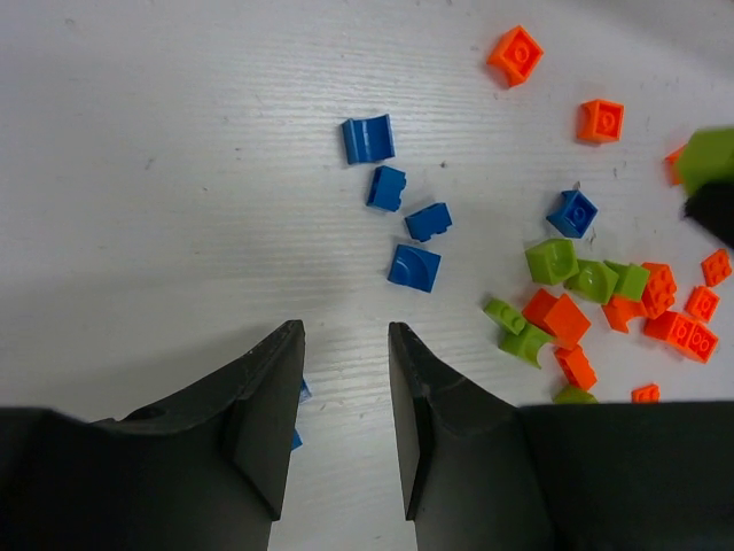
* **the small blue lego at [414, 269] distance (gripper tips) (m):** 0.045
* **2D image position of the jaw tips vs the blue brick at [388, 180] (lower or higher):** lower
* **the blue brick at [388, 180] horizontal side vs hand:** right
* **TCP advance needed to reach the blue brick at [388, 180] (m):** 0.055
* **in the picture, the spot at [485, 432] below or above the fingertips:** below
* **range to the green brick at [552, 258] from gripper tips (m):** 0.103
